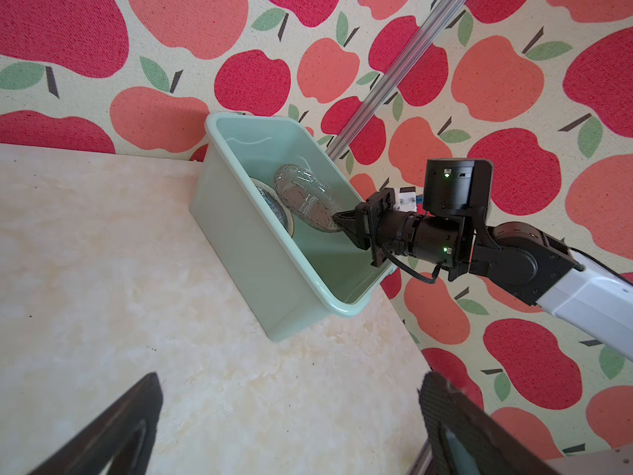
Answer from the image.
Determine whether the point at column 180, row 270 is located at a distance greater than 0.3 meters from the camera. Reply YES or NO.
YES
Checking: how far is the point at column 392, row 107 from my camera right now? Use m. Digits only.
0.779
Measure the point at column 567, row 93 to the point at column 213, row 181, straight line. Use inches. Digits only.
27.1
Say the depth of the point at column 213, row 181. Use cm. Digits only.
42.7
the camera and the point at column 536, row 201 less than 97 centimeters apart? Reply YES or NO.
YES
